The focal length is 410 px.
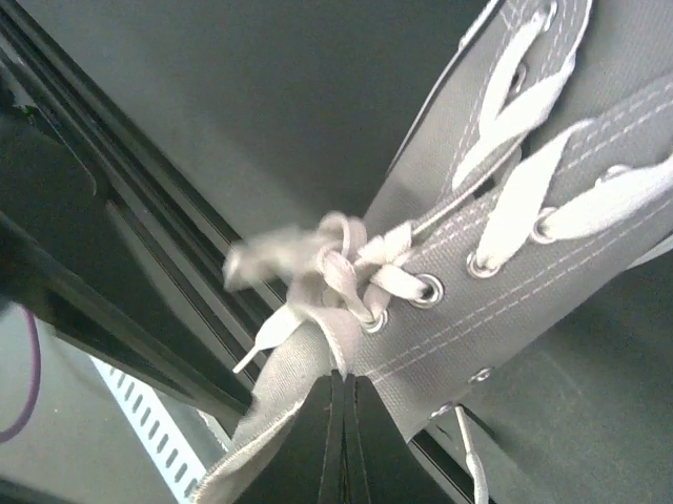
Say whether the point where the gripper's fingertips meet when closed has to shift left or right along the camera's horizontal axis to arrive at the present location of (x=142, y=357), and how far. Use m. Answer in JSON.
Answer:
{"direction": "left", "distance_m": 0.054}

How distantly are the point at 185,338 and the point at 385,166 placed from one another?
0.365ft

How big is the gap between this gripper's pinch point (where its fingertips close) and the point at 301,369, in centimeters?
6.0

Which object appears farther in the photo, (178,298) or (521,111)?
(178,298)

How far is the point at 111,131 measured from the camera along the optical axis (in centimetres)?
28.3

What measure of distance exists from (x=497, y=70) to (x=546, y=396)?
4.38 inches

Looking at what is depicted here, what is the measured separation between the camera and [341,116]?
0.610ft

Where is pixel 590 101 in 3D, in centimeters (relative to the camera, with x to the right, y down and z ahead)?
(6.0, -3.5, 9.4)

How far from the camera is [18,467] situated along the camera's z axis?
38.6cm

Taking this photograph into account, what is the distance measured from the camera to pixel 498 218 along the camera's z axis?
0.095 m

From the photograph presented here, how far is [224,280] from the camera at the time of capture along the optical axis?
231 mm

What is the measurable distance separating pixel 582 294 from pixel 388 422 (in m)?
0.067

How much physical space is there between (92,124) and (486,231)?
30.2cm

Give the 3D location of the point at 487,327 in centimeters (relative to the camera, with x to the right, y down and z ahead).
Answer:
(4.0, 1.9, 10.5)

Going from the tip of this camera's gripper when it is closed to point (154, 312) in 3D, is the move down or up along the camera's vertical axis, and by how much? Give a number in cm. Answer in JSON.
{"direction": "up", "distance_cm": 2.0}

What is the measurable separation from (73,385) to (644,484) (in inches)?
14.16

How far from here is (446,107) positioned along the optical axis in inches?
5.16

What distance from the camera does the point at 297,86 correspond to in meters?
0.198

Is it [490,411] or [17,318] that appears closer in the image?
[490,411]

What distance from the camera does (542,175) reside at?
91 millimetres

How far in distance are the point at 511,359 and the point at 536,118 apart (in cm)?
9.1

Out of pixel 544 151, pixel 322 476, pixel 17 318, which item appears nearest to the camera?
pixel 322 476

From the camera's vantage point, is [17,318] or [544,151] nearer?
[544,151]

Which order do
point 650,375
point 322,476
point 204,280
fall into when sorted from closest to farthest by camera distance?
point 322,476, point 650,375, point 204,280

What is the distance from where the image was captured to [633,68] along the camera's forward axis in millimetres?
90

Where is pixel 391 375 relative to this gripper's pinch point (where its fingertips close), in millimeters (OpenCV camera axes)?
(13, 0, 17)

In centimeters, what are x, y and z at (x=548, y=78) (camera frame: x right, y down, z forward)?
(5.2, -4.2, 9.7)
